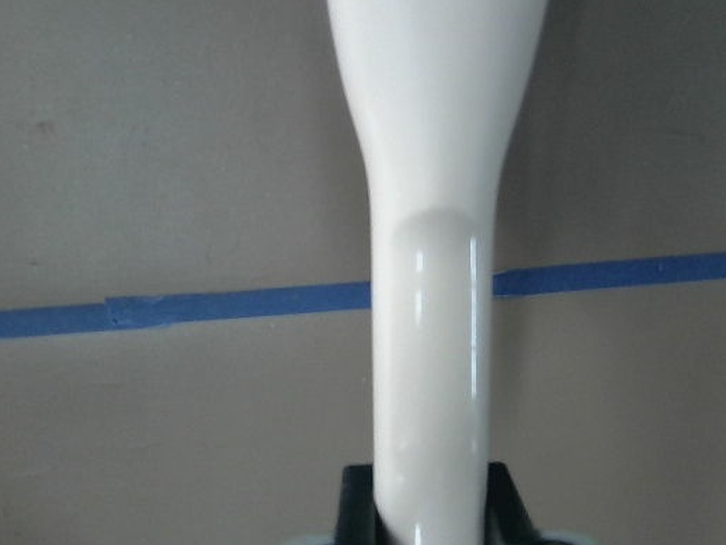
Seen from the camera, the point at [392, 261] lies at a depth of 4.7 in.
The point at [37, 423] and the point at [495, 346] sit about 5.9 in from each other.
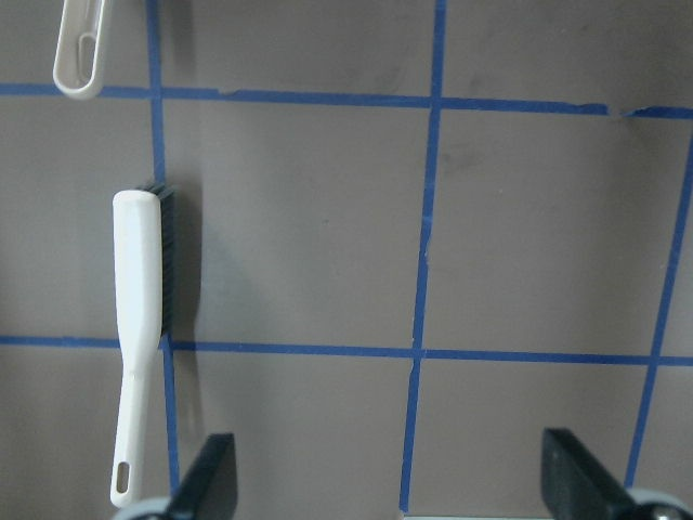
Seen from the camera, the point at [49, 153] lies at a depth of 16.3 in.
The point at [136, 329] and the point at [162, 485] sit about 8.6 in from each other.
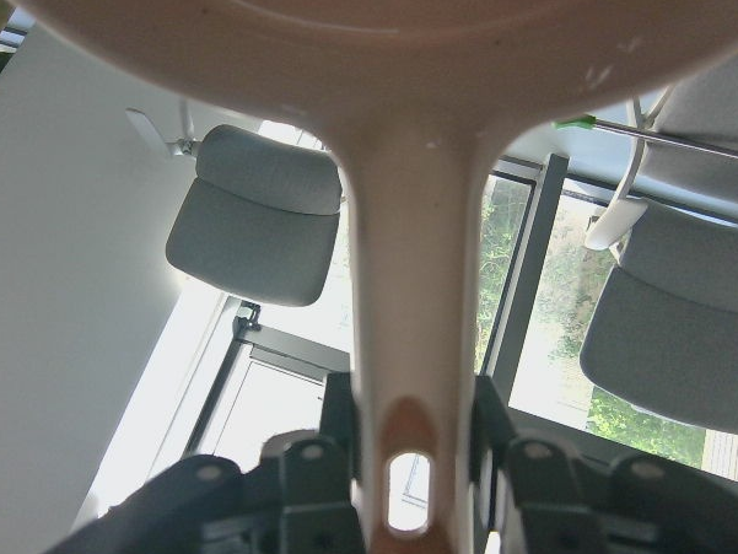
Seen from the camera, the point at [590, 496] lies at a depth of 3.9 in.
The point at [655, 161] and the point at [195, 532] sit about 48.3 in from each other.
